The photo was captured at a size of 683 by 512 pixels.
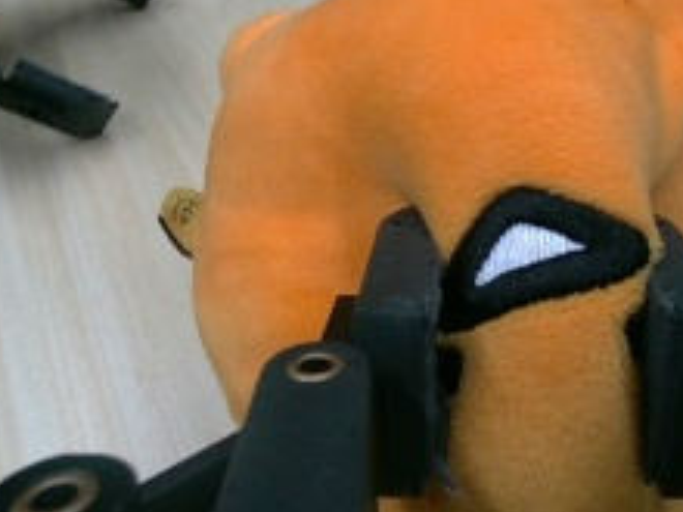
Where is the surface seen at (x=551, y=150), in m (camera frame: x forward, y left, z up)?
(0.077, -0.025, 0.013)

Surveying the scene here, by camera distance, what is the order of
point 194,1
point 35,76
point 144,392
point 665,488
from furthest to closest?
point 194,1 → point 35,76 → point 144,392 → point 665,488

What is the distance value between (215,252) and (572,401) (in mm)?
65

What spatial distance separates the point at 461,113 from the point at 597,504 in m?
0.050

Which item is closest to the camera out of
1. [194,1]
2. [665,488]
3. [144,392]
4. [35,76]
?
[665,488]

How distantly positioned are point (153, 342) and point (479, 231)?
19.0 cm

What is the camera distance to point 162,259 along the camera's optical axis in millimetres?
270

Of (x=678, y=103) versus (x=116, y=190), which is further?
(x=116, y=190)

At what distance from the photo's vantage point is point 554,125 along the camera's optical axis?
0.253 ft

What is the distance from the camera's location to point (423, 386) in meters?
0.074

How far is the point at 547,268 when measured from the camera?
77mm

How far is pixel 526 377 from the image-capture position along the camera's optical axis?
0.253 feet

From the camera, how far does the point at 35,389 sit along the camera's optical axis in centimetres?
24.8

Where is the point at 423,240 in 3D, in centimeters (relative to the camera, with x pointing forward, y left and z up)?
(8.6, -1.1, 0.2)

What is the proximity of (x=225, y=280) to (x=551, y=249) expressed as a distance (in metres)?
0.057

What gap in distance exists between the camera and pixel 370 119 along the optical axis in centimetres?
9.2

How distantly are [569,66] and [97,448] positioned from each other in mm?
201

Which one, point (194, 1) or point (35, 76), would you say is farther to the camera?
point (194, 1)

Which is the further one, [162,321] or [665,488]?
[162,321]

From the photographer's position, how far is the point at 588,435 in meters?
0.076

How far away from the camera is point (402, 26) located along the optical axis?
89mm

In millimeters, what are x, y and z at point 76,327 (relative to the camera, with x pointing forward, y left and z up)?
(260, 91, -25)
